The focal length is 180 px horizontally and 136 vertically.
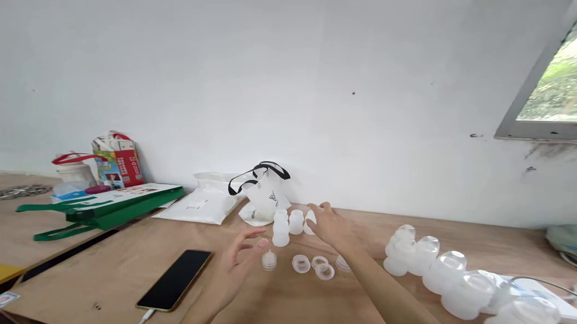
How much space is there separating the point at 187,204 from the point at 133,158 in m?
0.44

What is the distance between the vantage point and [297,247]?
0.50 meters

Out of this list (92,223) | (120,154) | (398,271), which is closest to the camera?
(398,271)

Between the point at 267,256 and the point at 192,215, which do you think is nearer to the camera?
the point at 267,256

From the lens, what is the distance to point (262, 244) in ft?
0.90

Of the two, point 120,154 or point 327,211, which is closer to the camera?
point 327,211

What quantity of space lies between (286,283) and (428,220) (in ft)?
2.07

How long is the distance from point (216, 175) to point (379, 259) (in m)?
0.76

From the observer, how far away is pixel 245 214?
614 millimetres

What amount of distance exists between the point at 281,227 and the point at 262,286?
7.34 inches

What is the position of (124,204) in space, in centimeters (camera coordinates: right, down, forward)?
(-59.9, 20.7, 61.0)

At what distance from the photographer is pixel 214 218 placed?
59.8 centimetres

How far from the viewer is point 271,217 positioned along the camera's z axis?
56.4 centimetres

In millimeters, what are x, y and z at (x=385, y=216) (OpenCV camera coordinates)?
(400, 301, 714)

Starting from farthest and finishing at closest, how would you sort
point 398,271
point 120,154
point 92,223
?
point 120,154 → point 92,223 → point 398,271

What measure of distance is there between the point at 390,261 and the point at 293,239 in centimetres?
27.4

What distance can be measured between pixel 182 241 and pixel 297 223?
0.38m

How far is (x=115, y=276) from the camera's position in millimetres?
382

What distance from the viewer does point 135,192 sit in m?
0.69

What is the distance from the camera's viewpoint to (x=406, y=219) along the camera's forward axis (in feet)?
2.25

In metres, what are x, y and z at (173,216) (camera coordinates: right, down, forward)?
(-0.431, 0.270, 0.627)

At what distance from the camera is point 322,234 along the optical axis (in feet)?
1.20

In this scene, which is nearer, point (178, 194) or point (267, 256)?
point (267, 256)
